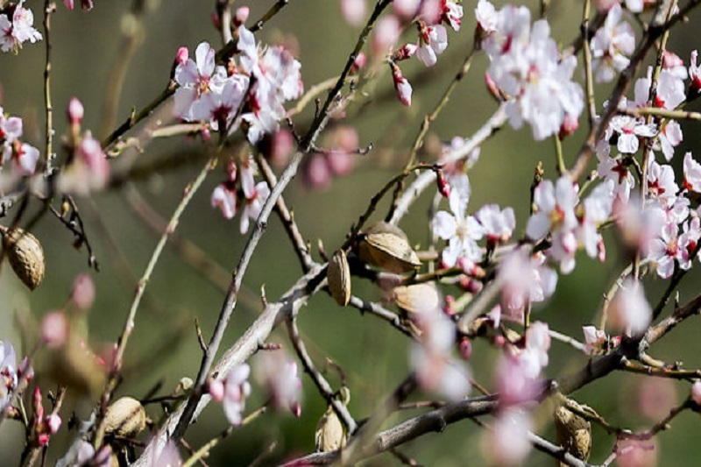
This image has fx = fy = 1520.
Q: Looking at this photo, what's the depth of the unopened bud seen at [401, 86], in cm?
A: It's 78.8 cm away.
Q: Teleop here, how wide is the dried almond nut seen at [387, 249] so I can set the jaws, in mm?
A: Around 23 mm across.
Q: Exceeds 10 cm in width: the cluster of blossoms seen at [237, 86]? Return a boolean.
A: False
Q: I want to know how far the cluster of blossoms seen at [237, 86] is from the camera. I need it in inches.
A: That's 28.2 in.
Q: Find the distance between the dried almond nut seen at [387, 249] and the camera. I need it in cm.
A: Somewhere near 80.5 cm.
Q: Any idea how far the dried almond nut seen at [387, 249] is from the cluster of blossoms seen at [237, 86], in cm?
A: Around 13.8 cm, point to point.
